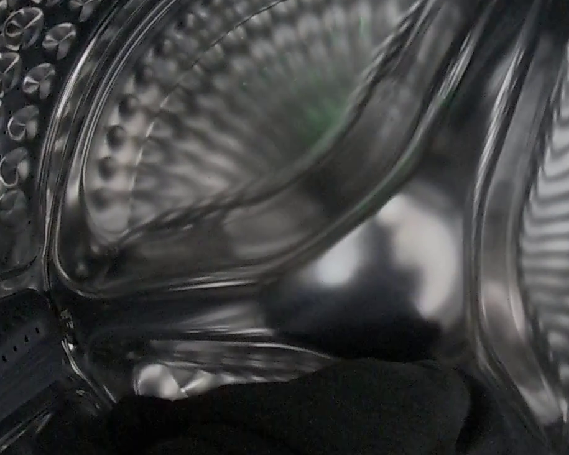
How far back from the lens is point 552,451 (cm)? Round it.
14
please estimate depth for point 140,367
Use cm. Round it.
24
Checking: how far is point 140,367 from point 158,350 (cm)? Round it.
3
